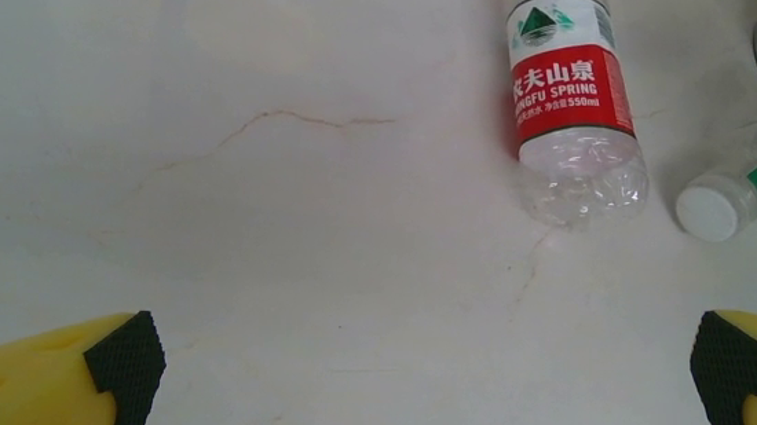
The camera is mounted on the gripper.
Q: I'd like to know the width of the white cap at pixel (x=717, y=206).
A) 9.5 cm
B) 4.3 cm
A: B)
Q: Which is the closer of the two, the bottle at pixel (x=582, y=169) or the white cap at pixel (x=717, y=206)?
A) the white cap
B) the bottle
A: B)
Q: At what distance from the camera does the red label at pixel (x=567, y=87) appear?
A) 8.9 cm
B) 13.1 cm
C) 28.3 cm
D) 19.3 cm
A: C)
